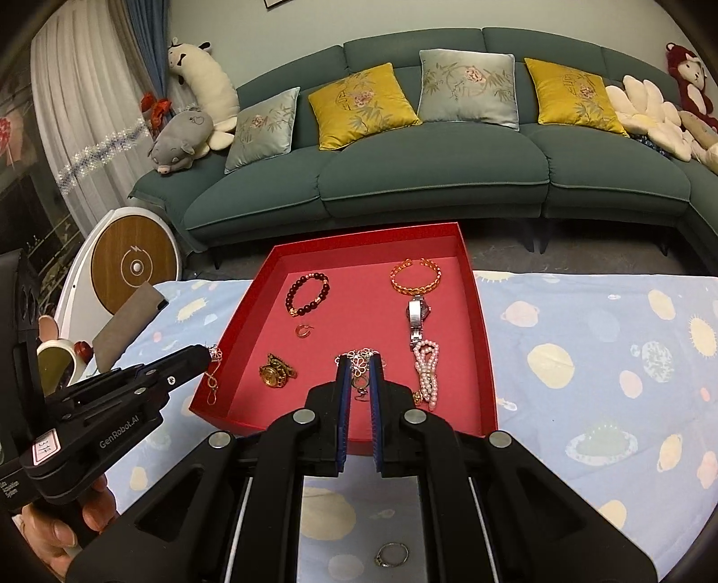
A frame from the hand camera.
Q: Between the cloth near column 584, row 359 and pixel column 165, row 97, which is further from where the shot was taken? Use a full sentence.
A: Of pixel column 165, row 97 and the cloth near column 584, row 359, the one farther from the camera is pixel column 165, row 97.
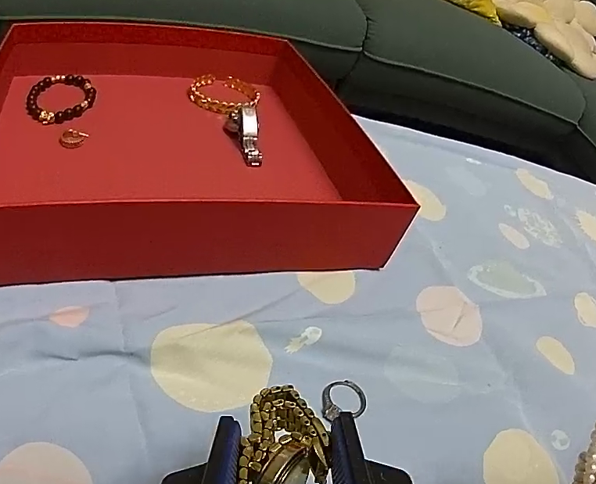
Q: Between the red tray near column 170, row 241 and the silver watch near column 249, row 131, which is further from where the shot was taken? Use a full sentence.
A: Of the silver watch near column 249, row 131 and the red tray near column 170, row 241, the one farther from the camera is the silver watch.
